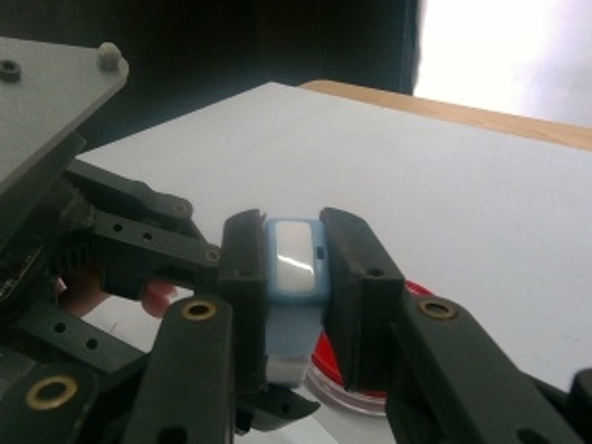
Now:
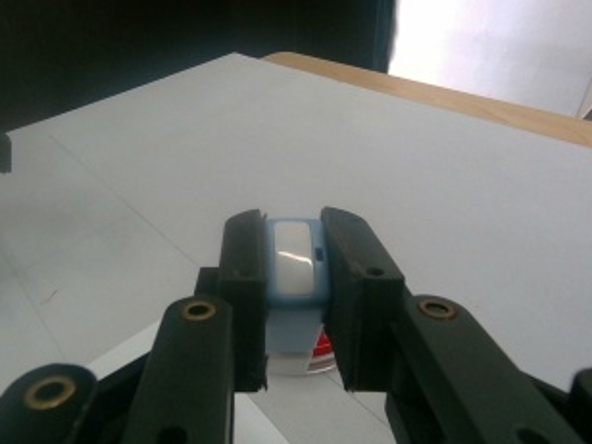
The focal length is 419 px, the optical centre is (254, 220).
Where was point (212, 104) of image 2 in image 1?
[255, 132]
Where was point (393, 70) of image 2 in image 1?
[418, 95]
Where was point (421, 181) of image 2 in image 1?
[484, 205]
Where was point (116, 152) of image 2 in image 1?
[163, 181]
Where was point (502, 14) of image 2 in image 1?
[530, 37]
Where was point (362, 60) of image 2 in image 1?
[388, 87]
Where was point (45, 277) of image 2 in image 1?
[103, 307]
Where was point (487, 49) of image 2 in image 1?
[515, 72]
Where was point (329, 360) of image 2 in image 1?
hidden
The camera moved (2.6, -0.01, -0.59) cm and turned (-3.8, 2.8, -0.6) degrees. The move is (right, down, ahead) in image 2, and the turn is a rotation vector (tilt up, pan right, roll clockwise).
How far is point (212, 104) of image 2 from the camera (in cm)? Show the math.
In image 1: (255, 132)
Lens distortion: small
With the camera's turn undone = (255, 132) rotated by (3.8, -2.8, 0.6) degrees = (235, 102)
Disparity in x = 235 - 212 = 23 px
Pixels from centre = 235 - 254 = -19 px
Depth = (focal length · move right - pixels from centre · move ahead) / disparity = (419 · 2.6 - (-19) · (-0.59)) / 23 = (1089.4 - 11.21) / 23 = 1078.19 / 23 = 46.9 cm
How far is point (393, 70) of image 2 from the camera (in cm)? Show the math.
In image 1: (418, 95)
Lens distortion: small
With the camera's turn undone = (418, 95) rotated by (3.8, -2.8, 0.6) degrees = (400, 68)
Disparity in x = 400 - 393 = 7 px, too small to triangulate
Depth by eye ≈ 164.7 cm
